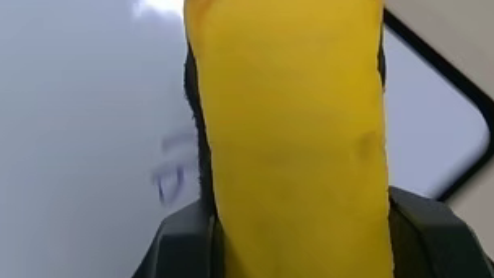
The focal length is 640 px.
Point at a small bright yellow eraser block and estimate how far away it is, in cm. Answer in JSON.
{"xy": [286, 52], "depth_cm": 8.5}
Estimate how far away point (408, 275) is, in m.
0.080
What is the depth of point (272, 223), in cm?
8.2
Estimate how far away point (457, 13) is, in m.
0.224
